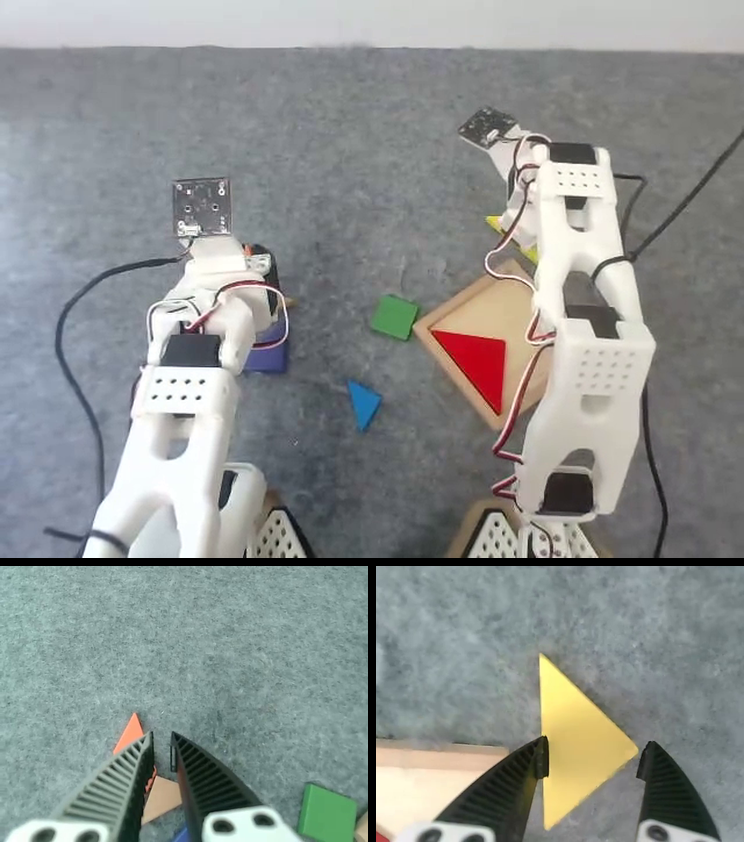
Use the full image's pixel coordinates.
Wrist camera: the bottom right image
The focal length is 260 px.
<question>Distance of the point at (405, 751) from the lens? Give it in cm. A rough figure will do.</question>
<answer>12 cm.</answer>
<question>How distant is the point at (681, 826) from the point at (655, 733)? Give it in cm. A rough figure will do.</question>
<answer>7 cm.</answer>
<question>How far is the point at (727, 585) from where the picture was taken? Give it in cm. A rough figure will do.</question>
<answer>12 cm.</answer>
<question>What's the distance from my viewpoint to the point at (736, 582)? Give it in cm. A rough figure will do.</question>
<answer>12 cm.</answer>
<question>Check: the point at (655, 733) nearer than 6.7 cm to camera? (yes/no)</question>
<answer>No.</answer>
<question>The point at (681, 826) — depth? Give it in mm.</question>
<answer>77 mm.</answer>
